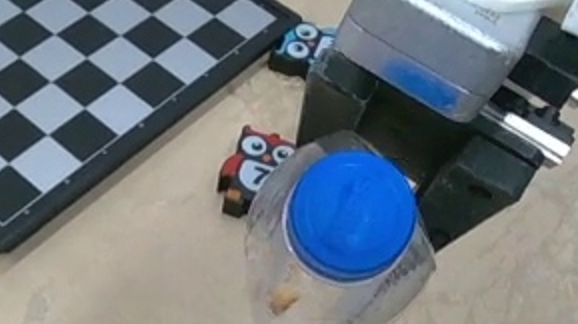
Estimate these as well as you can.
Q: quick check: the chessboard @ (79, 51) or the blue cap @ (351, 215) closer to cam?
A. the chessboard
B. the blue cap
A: B. the blue cap
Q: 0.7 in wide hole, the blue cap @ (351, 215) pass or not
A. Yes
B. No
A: B. No
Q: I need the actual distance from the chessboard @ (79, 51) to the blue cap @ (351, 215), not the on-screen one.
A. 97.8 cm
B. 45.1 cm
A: B. 45.1 cm
